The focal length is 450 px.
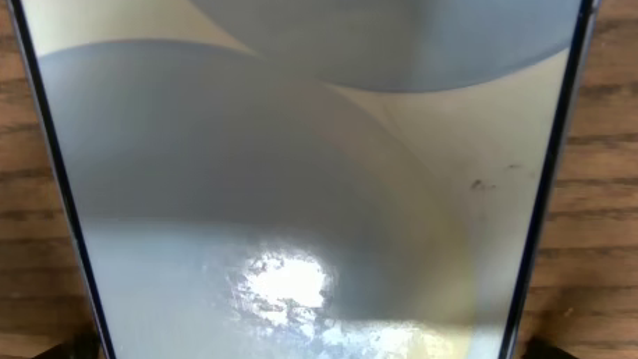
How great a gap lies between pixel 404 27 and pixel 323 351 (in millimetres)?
62

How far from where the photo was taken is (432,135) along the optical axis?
7.3 centimetres

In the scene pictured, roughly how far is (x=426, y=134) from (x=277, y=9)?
1.16 inches

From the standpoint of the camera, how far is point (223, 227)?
79 mm

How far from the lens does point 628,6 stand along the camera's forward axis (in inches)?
2.64

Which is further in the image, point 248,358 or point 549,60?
point 248,358

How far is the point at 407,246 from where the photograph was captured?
81 millimetres

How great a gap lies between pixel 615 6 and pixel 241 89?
56 millimetres

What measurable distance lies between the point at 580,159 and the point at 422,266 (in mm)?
32

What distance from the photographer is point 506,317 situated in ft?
0.288

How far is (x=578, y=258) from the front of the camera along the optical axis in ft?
0.275

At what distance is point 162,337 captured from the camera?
0.292 ft

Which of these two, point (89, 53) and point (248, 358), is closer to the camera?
point (89, 53)

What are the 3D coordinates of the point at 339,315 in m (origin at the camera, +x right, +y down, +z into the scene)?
(0.004, 0.026, 0.086)

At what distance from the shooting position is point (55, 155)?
0.247ft

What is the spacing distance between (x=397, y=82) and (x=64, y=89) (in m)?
0.051

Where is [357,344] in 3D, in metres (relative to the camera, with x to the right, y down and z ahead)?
(0.008, 0.033, 0.089)

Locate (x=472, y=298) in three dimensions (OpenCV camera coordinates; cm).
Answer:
(2.9, 2.3, 8.5)

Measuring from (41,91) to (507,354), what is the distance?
0.099 m

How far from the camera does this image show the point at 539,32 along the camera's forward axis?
0.220 feet
